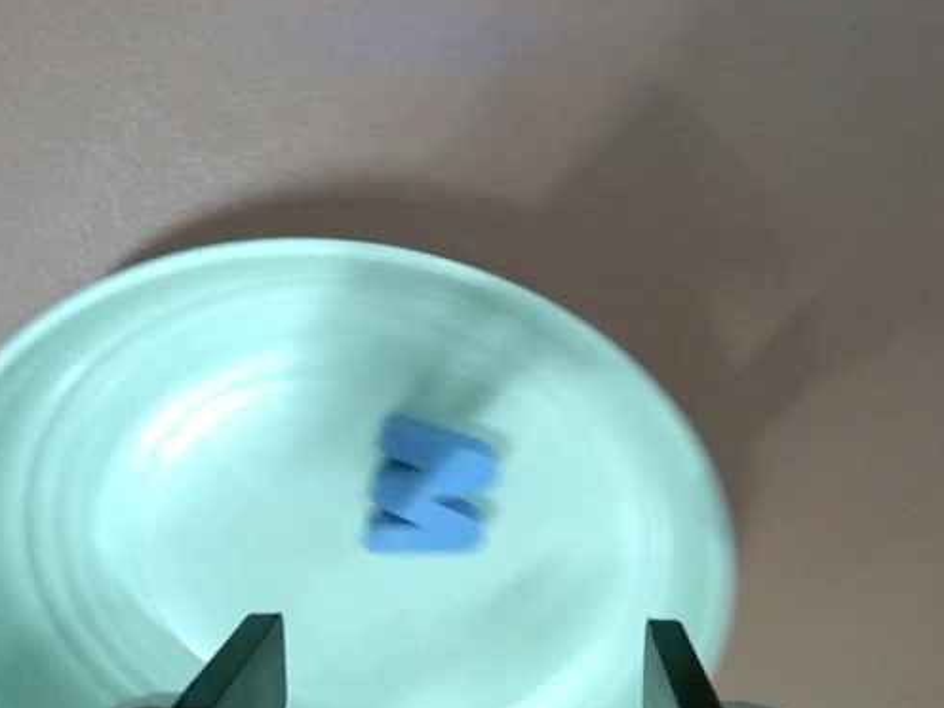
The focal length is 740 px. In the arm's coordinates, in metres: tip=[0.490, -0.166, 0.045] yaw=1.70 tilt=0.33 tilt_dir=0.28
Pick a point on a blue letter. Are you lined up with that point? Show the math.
Blue letter: at (431, 486)
Going straight down, the gripper lands at: (466, 557)
Offset right in the image ≈ -0.008 m
Offset up in the image ≈ 0.025 m
Image right, in the arm's axes = (cos(yaw), sin(yaw)) = (cos(1.70), sin(1.70)) = (-0.129, 0.992)
Image up, in the arm's axes = (-sin(yaw), cos(yaw)) = (-0.992, -0.129)
Move = offset right * image right + offset up * image up = -0.008 * (-0.129, 0.992) + 0.025 * (-0.992, -0.129) = (-0.024, -0.011) m
New position = tip + move = (0.490, -0.166) + (-0.024, -0.011) = (0.466, -0.177) m
Distance to move = sqrt((-0.024)^2 + (-0.011)^2) = 0.026 m
Lined up (within 0.02 m)? 0.026 >= 0.02, so no
